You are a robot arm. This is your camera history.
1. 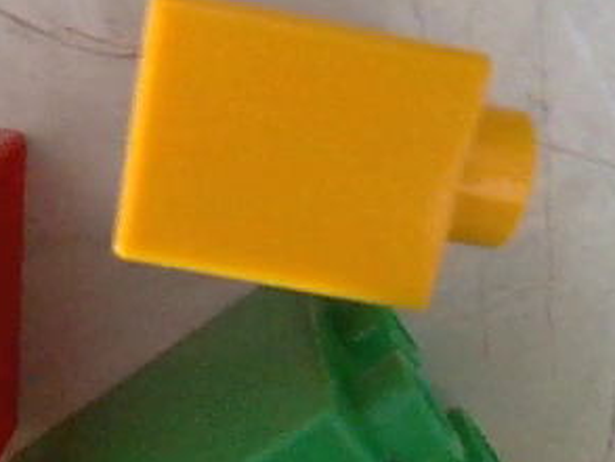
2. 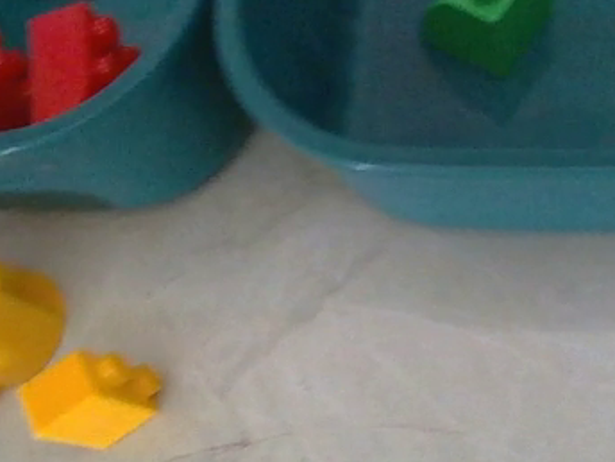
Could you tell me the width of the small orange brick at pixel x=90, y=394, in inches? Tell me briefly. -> Something like 1.4 in.
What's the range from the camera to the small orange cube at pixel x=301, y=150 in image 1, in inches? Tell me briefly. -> I'd say 1.8 in.
